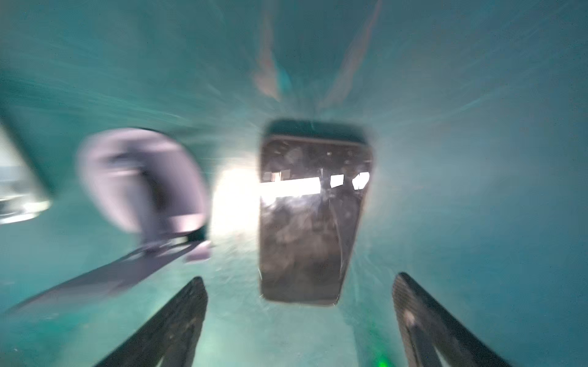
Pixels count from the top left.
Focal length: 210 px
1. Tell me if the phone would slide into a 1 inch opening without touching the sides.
no
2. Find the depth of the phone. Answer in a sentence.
I'd say 6 inches.
